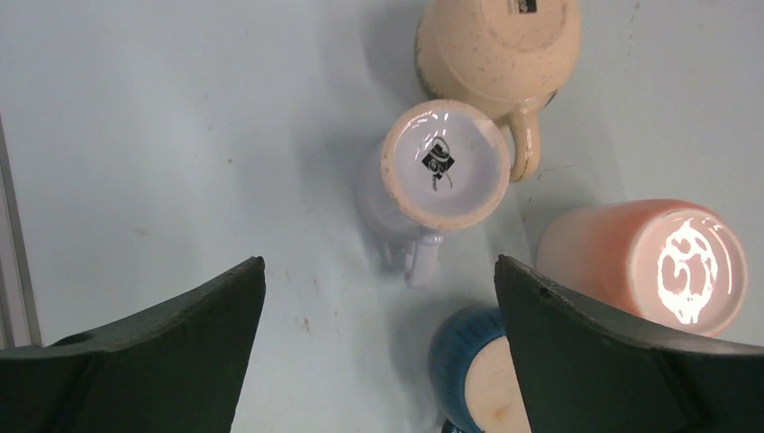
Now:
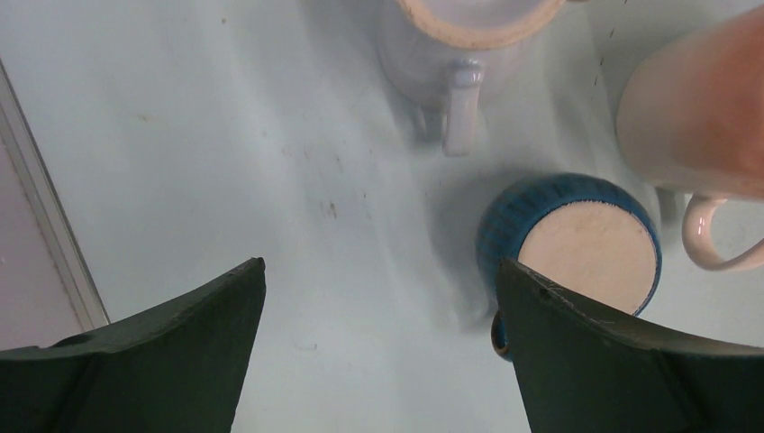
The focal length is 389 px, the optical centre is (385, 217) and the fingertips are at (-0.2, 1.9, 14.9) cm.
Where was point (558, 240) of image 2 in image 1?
[496, 365]
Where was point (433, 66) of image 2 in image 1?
[405, 226]
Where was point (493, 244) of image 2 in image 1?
[444, 364]
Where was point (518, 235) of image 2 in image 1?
[465, 360]
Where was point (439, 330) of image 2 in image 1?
out of view
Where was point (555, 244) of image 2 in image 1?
[493, 368]
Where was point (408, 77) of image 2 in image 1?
[382, 225]
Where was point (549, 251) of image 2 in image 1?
[489, 373]
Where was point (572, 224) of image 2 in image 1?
[506, 352]
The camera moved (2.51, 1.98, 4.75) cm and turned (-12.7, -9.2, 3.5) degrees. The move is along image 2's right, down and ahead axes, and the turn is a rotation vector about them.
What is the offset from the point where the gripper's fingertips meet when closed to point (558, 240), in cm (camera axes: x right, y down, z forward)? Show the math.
Match in image 1: (496, 365)
Lens distortion: small
Without the rotation = (496, 365) rotated by (12.7, 9.2, -3.5) degrees = (565, 270)
Disparity in y = 270 - 240 = 30 px
Pixels from centre = 270 - 217 = 53 px
Depth = (focal length · move down - pixels from centre · move ahead) / disparity = (389 · 1.98 - 53 · 4.75) / 30 = (770.22 - 251.75) / 30 = 518.47 / 30 = 17.3 cm
Right of the camera = (x - centre x) · depth / focal length = (558 - 385) · 17.3 / 389 = 7.7 cm
Down from the camera = (y - centre y) · depth / focal length = (240 - 217) · 17.3 / 389 = 1.0 cm
From the fingertips = (right, down, depth) - fingertips = (7.7, 1.0, 17.3) - (-0.2, 1.9, 14.9) = (7.9, -0.9, 2.4) cm
Is that point where the fingertips would close? no
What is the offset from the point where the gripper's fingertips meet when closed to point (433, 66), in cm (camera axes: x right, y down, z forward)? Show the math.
Match in image 1: (405, 226)
Lens distortion: small
Without the rotation = (405, 226) rotated by (12.7, 9.2, -3.5) degrees = (468, 135)
Disparity in y = 135 - 66 = 69 px
Pixels from centre = 135 - 217 = -82 px
Depth = (focal length · move down - pixels from centre · move ahead) / disparity = (389 · 1.98 - (-82) · 4.75) / 69 = (770.22 - (-389.5)) / 69 = 1159.72 / 69 = 16.8 cm
Right of the camera = (x - centre x) · depth / focal length = (433 - 385) · 16.8 / 389 = 2.1 cm
Down from the camera = (y - centre y) · depth / focal length = (66 - 217) · 16.8 / 389 = -6.5 cm
From the fingertips = (right, down, depth) - fingertips = (2.1, -6.5, 16.8) - (-0.2, 1.9, 14.9) = (2.3, -8.4, 1.9) cm
Is that point where the fingertips would close? no
